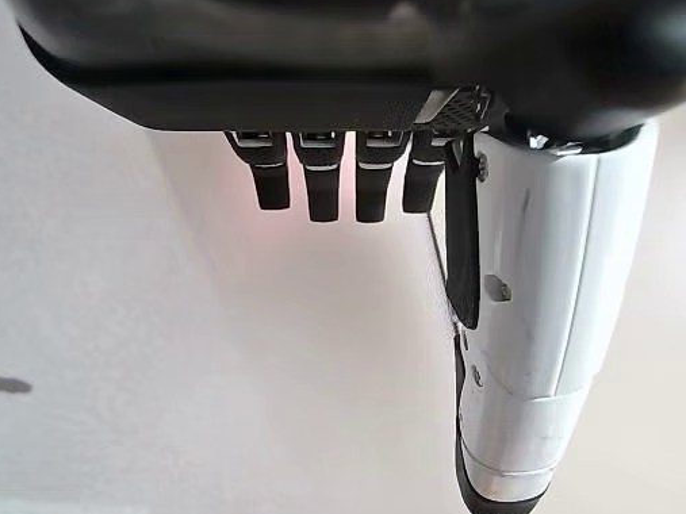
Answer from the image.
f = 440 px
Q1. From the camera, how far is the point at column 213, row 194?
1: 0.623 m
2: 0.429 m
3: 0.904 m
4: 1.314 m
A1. 1

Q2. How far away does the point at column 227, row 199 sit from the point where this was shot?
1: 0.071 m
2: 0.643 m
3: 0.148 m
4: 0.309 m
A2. 2

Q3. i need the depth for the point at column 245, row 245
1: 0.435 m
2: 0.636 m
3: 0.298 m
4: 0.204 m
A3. 2

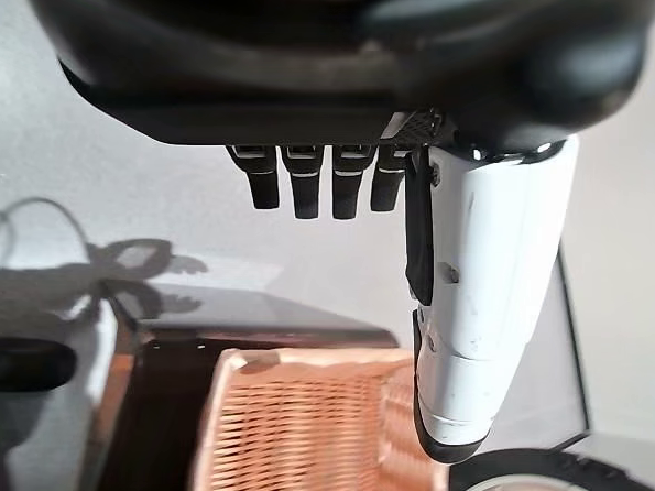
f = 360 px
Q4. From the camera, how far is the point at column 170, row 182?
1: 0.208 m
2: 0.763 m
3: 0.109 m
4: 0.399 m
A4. 4

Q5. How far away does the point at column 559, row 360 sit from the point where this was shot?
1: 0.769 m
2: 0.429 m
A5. 1

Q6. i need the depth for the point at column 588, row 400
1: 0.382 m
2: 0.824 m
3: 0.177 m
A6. 2

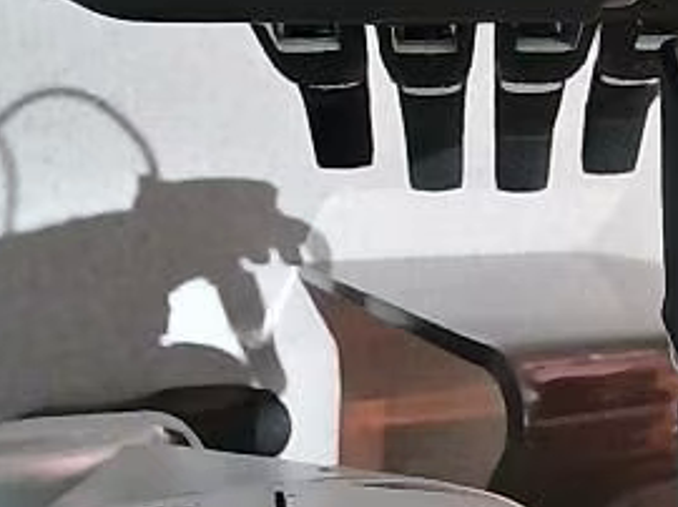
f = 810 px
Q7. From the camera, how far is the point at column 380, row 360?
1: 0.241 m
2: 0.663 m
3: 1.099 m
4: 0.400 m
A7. 4

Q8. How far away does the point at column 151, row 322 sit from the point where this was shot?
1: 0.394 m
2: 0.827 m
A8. 1

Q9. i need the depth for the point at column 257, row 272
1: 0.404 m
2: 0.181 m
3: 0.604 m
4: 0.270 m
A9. 1

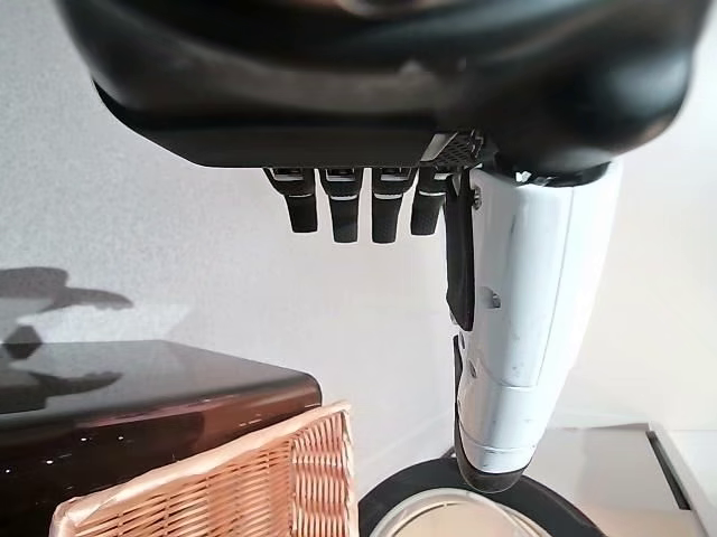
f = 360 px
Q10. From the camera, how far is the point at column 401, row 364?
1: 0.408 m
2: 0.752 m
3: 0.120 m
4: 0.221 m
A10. 2

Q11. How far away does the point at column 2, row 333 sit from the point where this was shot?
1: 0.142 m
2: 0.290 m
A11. 2

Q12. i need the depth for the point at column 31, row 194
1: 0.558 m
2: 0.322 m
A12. 2

